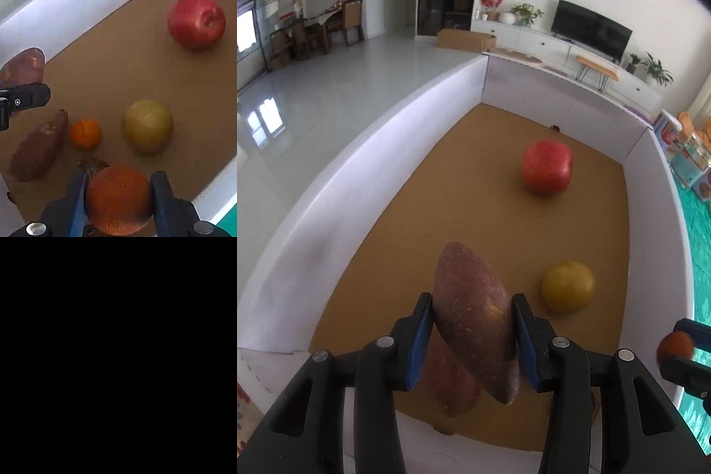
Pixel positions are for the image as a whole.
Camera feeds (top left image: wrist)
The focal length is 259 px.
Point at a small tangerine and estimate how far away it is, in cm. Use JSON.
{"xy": [85, 135], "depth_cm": 25.3}
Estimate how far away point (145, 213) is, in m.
0.10
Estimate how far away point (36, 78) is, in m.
0.21
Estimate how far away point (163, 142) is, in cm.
22.1
